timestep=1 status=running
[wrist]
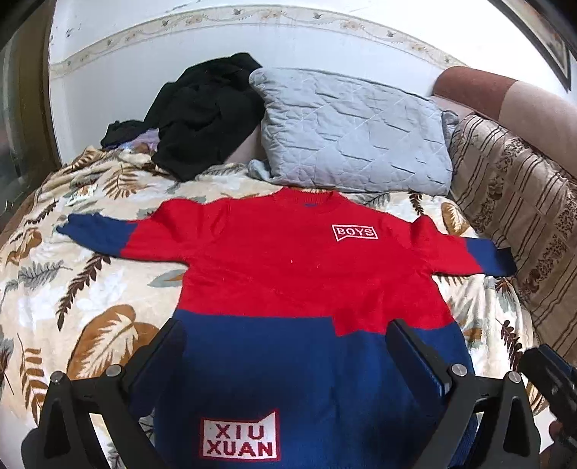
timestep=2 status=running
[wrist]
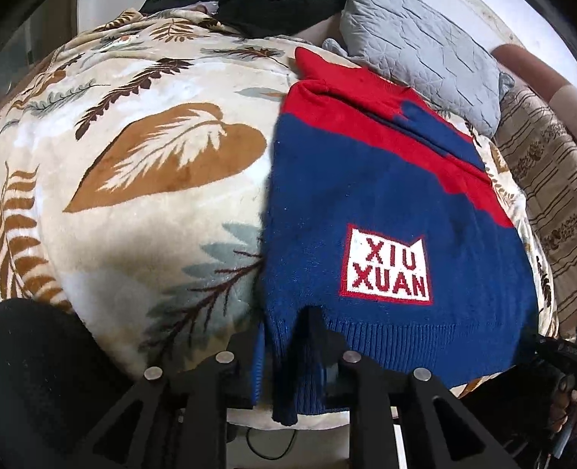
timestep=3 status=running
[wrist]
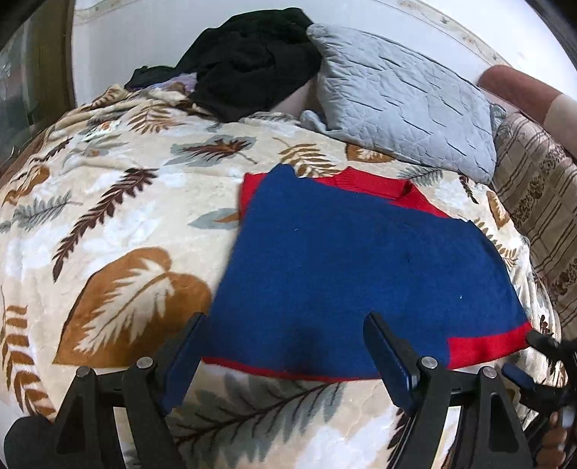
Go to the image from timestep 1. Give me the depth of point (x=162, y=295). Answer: Close to 27.9 cm.
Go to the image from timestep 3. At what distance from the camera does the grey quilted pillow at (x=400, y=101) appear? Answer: Around 42.2 cm.
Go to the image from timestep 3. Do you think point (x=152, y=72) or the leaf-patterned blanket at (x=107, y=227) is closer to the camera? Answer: The leaf-patterned blanket at (x=107, y=227) is nearer.
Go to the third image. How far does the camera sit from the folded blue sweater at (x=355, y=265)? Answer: About 20.8 cm from the camera.
